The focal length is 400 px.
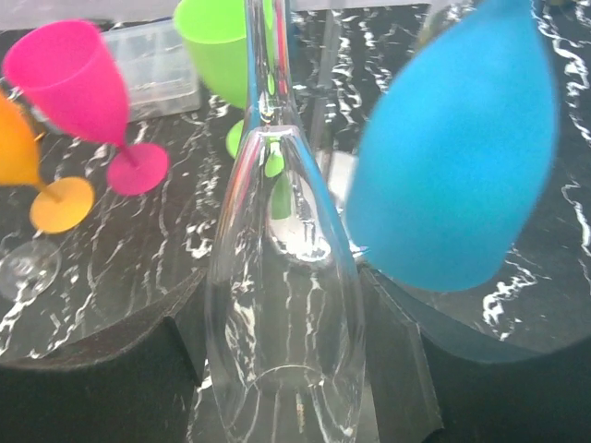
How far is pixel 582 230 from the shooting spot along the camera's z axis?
1.263ft

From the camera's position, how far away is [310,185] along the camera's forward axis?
11.3 cm

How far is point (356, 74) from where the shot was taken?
0.515 m

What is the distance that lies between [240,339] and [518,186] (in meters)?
0.121

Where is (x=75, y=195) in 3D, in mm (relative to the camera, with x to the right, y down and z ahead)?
(-257, -31, 464)

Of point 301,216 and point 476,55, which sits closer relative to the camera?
point 301,216

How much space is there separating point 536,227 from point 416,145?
0.998 ft

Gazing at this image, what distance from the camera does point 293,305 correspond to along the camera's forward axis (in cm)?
11.8

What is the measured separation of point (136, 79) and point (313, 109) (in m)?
0.219

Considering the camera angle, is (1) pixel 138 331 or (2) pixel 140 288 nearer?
(1) pixel 138 331

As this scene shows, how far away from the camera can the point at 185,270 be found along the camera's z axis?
40.8cm

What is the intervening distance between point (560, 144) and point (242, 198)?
0.449 meters

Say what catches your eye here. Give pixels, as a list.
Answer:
- clear wine glass [284,232]
- blue glass [455,157]

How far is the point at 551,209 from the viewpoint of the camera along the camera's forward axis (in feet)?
1.308

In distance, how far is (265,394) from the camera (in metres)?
0.117

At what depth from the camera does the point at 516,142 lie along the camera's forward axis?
147mm

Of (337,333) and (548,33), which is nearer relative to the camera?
(337,333)

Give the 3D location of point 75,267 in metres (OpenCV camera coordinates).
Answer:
(-0.235, 0.049, 0.422)
